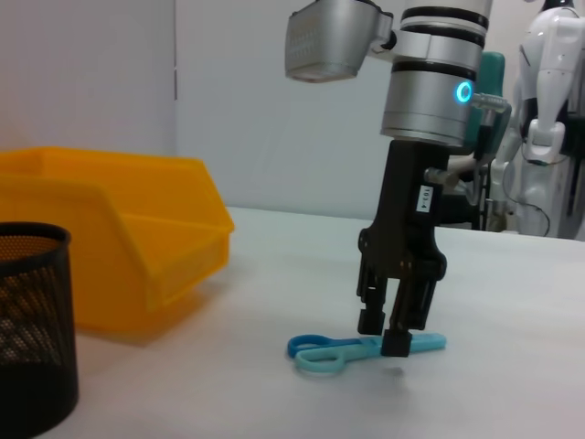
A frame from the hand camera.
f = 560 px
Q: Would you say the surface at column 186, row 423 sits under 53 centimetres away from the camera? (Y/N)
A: Y
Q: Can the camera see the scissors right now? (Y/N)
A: Y
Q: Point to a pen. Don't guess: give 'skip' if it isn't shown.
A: skip
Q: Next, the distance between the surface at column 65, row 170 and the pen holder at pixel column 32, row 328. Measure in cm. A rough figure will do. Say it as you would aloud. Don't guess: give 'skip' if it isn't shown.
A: Twenty-eight centimetres
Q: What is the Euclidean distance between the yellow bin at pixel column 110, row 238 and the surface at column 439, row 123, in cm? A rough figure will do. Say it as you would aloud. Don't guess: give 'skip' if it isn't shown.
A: Twenty-three centimetres
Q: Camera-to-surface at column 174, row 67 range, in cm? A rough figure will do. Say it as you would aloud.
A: Eighty-three centimetres
